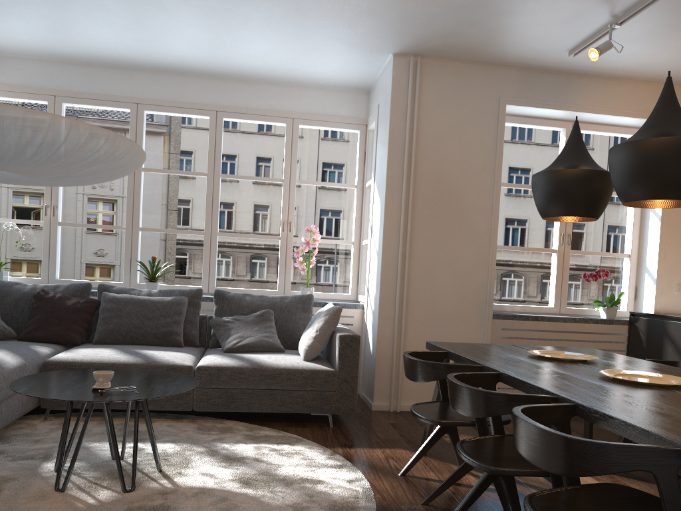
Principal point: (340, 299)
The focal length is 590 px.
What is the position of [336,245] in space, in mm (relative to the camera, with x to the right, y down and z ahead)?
(-362, -5405, 58280)

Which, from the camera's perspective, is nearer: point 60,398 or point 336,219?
point 60,398

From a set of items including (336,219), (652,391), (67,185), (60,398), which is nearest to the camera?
(652,391)

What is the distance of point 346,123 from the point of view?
18.0 feet

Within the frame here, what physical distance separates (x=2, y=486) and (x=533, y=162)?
52.7 metres

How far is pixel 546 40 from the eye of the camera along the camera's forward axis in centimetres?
416

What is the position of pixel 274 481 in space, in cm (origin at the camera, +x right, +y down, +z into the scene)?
(-32, 90, 292)

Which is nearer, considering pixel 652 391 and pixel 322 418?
pixel 652 391

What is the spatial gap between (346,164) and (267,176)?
8033mm

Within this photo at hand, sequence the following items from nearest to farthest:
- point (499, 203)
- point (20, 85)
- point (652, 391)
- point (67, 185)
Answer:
point (652, 391), point (67, 185), point (499, 203), point (20, 85)

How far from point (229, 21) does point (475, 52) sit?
5.98 feet

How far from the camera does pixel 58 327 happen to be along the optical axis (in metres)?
4.35

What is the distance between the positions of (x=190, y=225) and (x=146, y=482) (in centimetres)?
5901

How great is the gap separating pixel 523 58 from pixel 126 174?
312 centimetres

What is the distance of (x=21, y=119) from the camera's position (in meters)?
2.35

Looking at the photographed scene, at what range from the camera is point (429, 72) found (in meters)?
4.61

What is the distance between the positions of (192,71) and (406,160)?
2.15 m

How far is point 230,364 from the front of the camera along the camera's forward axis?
3.96 metres

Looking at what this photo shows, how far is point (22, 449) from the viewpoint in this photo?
3193mm

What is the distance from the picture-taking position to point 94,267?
58379 mm

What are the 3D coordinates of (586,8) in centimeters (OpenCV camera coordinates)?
(153, -181, 365)

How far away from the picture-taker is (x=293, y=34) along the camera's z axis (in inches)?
169

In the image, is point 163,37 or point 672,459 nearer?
point 672,459
